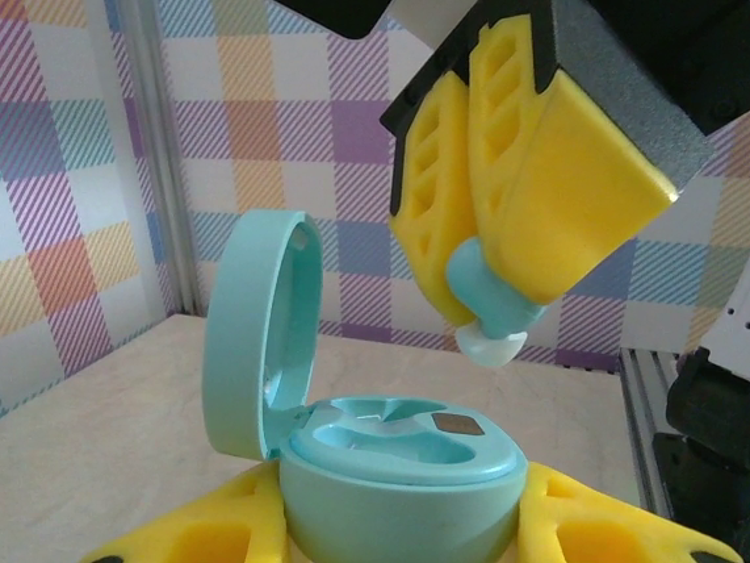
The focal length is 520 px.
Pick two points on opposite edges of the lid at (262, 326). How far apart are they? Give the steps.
Actual size: about 3.6 cm
Edges: (244, 457), (279, 211)
Apparent size = sqrt((279 - 244)^2 + (457 - 211)^2) = 248 px
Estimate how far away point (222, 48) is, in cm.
75.3
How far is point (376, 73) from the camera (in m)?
0.708
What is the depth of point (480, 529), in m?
0.065
